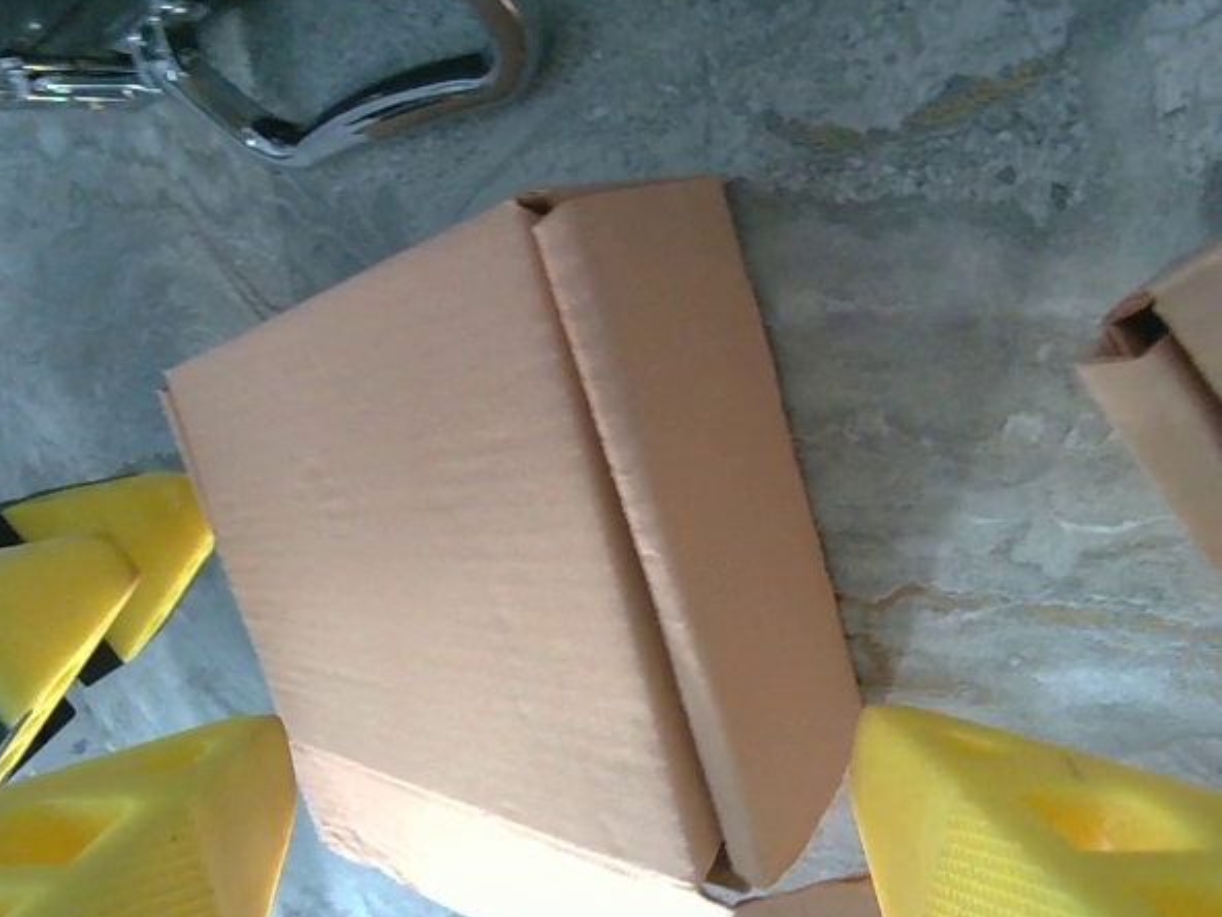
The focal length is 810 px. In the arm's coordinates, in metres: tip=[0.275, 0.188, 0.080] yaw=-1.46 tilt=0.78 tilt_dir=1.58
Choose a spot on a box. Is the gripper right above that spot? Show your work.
Box: at (500, 484)
Where the gripper would land: (709, 648)
Error right in the image ≈ -0.032 m
Error up in the image ≈ 0.019 m
Image right, in the arm's axes = (cos(yaw), sin(yaw)) = (cos(-1.46), sin(-1.46)) = (0.111, -0.994)
Image up, in the arm's axes = (-sin(yaw), cos(yaw)) = (0.994, 0.111)
Move = error right × image right + error up × image up = -0.032 × (0.111, -0.994) + 0.019 × (0.994, 0.111) = (0.015, 0.034) m
Goal = tip + move = (0.275, 0.188) + (0.015, 0.034) = (0.290, 0.222) m
Distance to move = √(0.015² + 0.034²) = 0.037 m
Lined up (within 0.02 m)? 0.037 ≥ 0.02, so no
